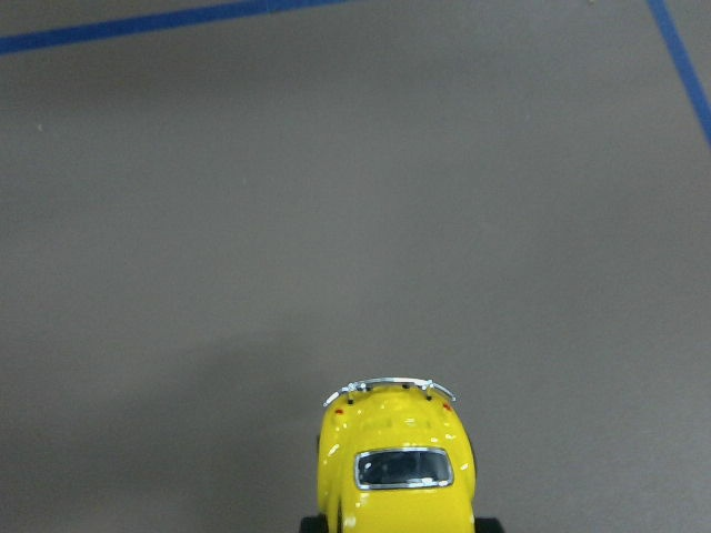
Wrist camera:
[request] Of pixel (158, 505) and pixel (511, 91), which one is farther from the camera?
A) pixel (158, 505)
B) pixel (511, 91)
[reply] B
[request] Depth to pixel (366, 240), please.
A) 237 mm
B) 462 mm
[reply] A
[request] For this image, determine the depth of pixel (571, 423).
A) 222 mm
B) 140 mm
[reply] A
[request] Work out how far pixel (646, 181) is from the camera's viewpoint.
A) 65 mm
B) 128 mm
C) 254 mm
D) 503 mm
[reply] C
